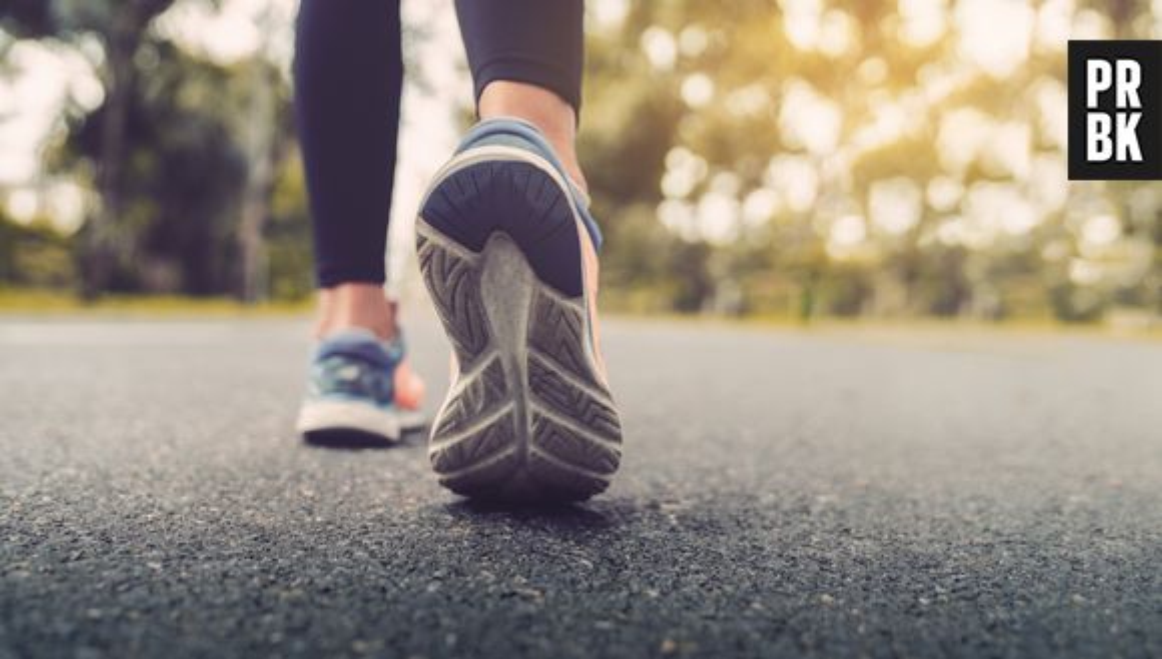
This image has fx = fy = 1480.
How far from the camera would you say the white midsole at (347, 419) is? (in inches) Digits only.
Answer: 46.2
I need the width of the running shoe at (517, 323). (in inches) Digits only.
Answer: 3.4
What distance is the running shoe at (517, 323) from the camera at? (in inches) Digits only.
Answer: 34.0
